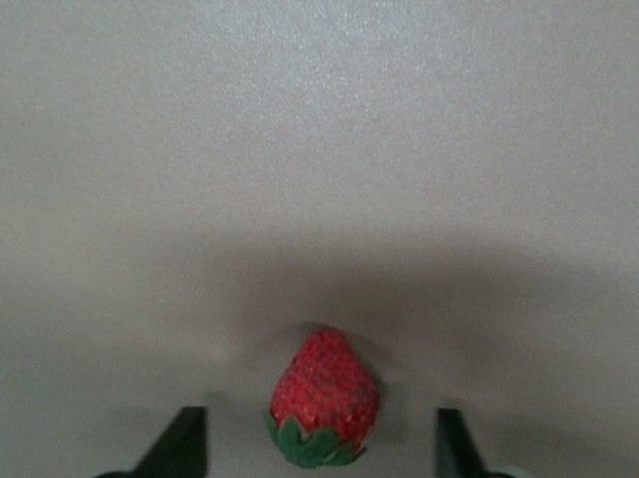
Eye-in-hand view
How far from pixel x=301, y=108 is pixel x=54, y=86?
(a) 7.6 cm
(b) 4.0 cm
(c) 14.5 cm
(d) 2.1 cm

a

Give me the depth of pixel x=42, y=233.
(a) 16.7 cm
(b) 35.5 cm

a

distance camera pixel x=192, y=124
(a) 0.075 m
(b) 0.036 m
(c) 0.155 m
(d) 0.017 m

c

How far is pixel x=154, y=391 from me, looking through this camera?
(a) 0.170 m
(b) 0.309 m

a

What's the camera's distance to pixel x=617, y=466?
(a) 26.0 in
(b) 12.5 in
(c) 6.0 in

c

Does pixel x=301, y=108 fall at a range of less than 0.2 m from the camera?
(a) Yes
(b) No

a

